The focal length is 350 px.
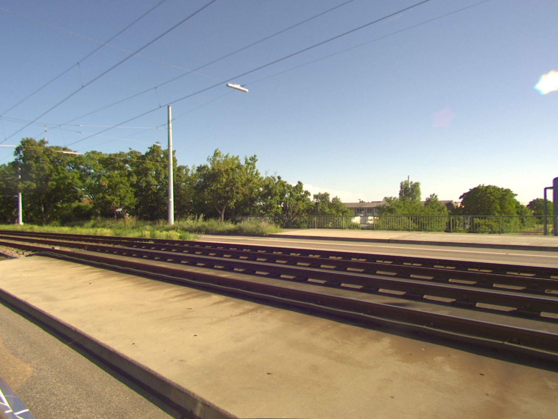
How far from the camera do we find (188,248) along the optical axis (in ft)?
44.7

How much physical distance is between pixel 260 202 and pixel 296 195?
4161 mm

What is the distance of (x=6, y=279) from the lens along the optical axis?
768cm

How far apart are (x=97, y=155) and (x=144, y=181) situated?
57.8 feet

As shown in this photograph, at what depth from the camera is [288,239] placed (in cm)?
2100

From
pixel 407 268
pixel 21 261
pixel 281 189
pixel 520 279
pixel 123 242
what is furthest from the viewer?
pixel 281 189

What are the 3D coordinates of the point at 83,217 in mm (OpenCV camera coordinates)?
(-33476, 1244, 58639)

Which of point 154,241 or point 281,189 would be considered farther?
point 281,189

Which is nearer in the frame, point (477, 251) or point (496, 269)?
point (496, 269)

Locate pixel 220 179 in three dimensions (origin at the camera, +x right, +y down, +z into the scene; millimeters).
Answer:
(-4472, -2202, 26321)

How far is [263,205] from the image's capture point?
3815cm

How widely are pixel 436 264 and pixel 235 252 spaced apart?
526 cm

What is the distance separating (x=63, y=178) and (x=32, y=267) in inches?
1821

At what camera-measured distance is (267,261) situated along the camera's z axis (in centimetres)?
918

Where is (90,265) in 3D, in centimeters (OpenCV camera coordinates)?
(-487, 140, 887)

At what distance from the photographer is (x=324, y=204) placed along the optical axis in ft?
95.5

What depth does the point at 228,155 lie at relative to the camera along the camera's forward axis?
40.1 metres

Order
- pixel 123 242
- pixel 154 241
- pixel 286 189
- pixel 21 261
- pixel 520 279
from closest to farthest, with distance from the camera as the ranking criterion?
pixel 520 279 < pixel 21 261 < pixel 154 241 < pixel 123 242 < pixel 286 189

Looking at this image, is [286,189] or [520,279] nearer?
[520,279]

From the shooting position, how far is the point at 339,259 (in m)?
9.61

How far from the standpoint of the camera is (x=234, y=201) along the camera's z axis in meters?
26.0

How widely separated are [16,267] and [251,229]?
1540 centimetres

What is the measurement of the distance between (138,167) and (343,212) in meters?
28.4
